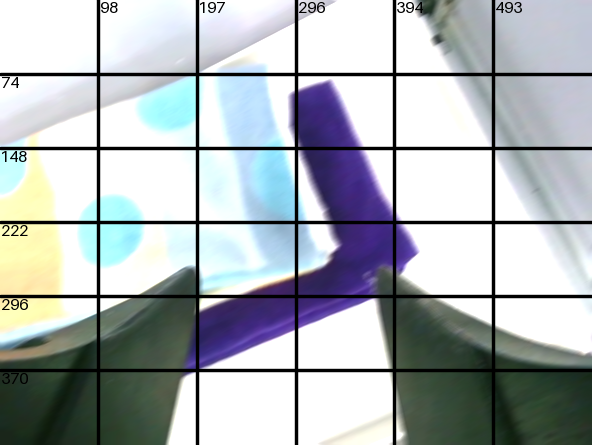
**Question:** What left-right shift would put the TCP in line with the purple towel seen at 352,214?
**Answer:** right 1.6 in

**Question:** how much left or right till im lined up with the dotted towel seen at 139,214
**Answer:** left 3.6 in

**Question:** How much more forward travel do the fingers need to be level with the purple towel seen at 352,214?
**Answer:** about 3.0 in

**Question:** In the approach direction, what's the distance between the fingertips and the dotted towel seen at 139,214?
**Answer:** about 2.5 in

